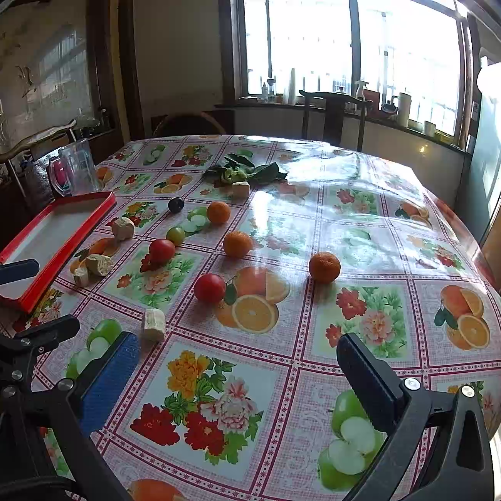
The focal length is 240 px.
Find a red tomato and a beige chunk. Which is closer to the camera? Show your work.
Red tomato: pixel (210, 286), depth: about 23.1 cm
Beige chunk: pixel (99, 263), depth: about 26.8 cm
Compare the depths: 23.1 < 26.8
Answer: red tomato
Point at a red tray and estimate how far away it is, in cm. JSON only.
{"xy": [62, 225], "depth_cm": 39.9}
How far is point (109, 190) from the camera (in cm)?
51.4
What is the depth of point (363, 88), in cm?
107.5
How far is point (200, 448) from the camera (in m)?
0.138
